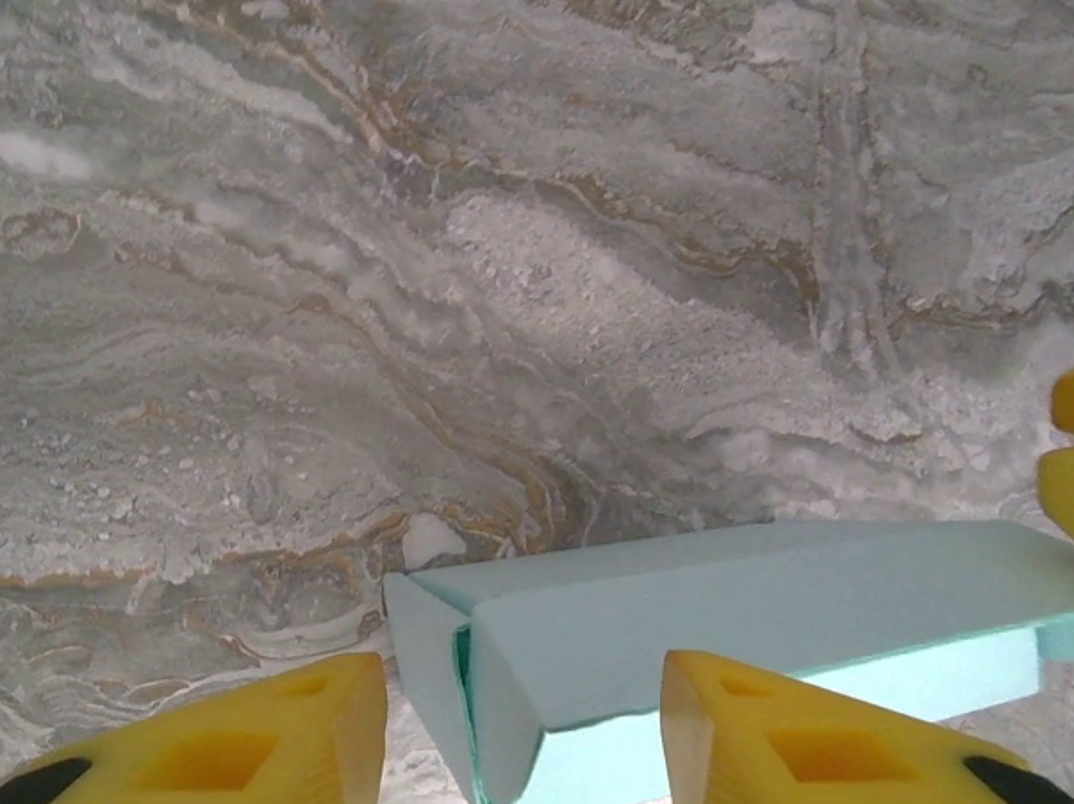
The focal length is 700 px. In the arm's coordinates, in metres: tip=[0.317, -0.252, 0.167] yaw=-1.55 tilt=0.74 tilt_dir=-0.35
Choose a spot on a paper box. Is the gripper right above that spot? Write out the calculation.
Paper box: at (528, 658)
Spot straight below the gripper: (444, 659)
Gap right in the picture ≈ 0.010 m
Gap up in the picture ≈ 0.002 m
Picture right, in the arm's axes = (cos(yaw), sin(yaw)) = (cos(-1.55), sin(-1.55)) = (0.021, -1.000)
Picture up, in the arm's axes = (-sin(yaw), cos(yaw)) = (1.000, 0.021)
Move = gap right × picture right + gap up × picture up = 0.010 × (0.021, -1.000) + 0.002 × (1.000, 0.021) = (0.002, -0.010) m
Goal = tip + move = (0.317, -0.252) + (0.002, -0.010) = (0.319, -0.262) m
Distance to move = √(0.002² + (-0.010)²) = 0.010 m
Lined up (within 0.02 m)? 0.010 < 0.02, so yes
